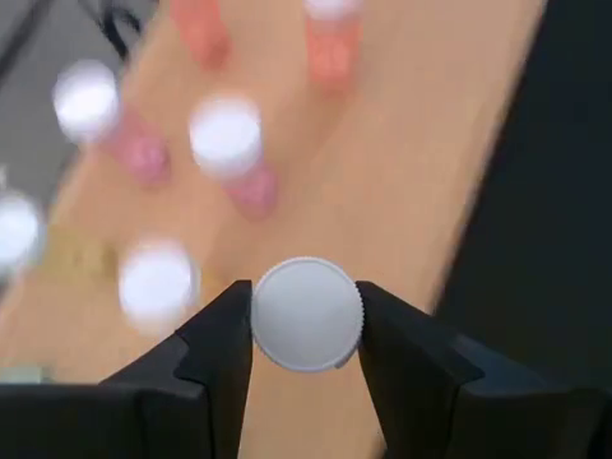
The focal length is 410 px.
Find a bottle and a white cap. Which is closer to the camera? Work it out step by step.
Bottle: pixel (226, 121), depth ≈ 14.6 cm
White cap: pixel (307, 304), depth ≈ 9.9 cm
Depths: 9.9 < 14.6
Closer to the camera: white cap
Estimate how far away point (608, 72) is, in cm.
20.2
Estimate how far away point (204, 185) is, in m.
0.207
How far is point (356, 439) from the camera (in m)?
0.172
